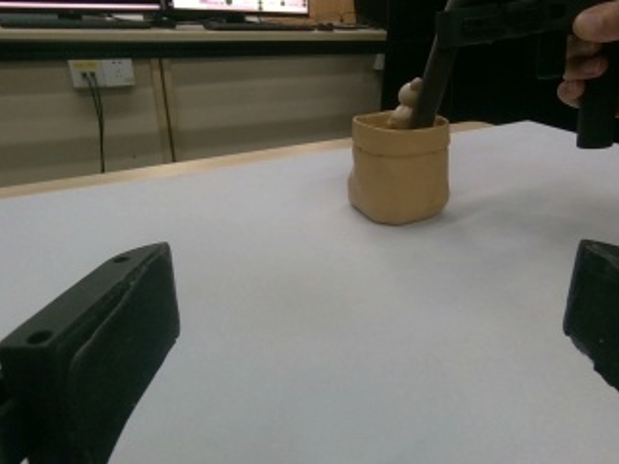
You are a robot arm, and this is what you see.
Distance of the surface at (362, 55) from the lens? Estimated at 1689 millimeters.
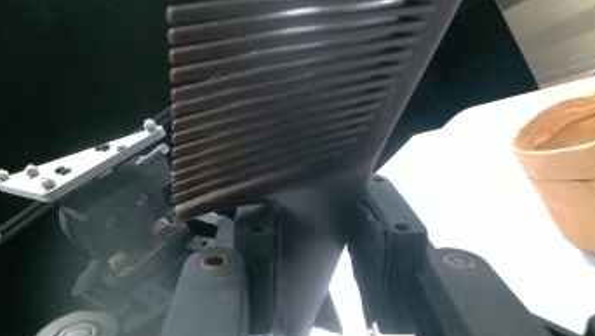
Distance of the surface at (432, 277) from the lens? Estimated at 68 millimeters.
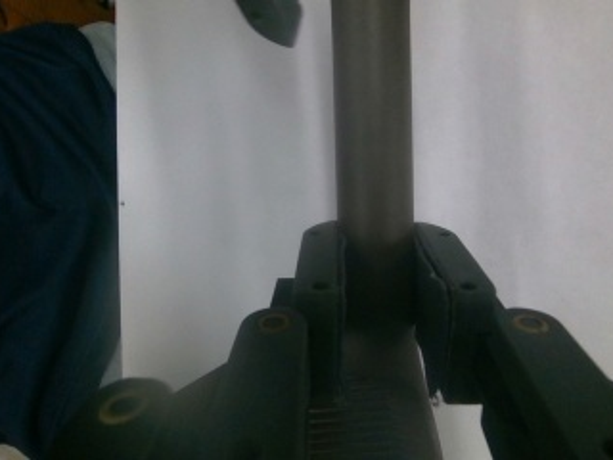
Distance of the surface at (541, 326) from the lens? Estimated at 64 millimeters.
